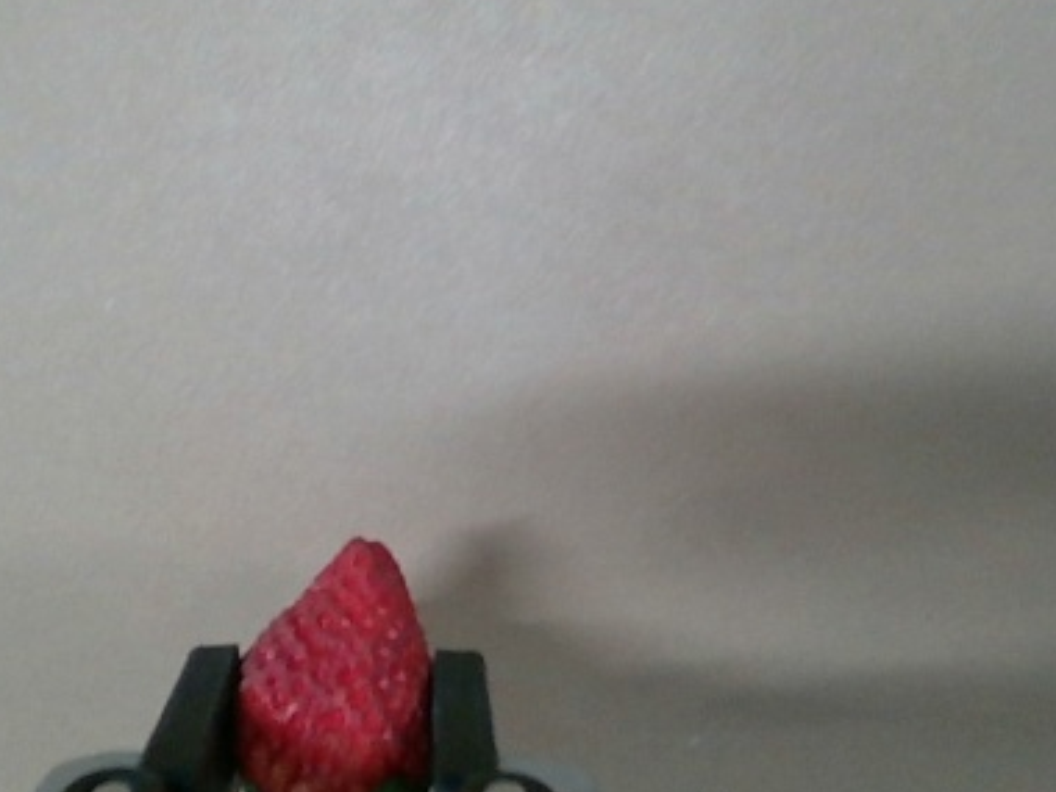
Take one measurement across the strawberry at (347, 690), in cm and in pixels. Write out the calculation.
Physical size ~ 2.5 cm
Endpoints: (237, 690), (429, 690)
Apparent size = 429 - 237 = 192 px
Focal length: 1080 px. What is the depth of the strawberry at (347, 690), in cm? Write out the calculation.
Depth = focal length * physical size / apparent size = 1080 * 2.5 / 192 = 14.1 cm
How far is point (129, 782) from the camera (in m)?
0.12
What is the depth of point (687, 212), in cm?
17.6
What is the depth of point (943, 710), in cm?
17.2
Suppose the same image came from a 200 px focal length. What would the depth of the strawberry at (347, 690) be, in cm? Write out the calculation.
Depth = focal length * physical size / apparent size = 200 * 2.5 / 192 = 2.6 cm
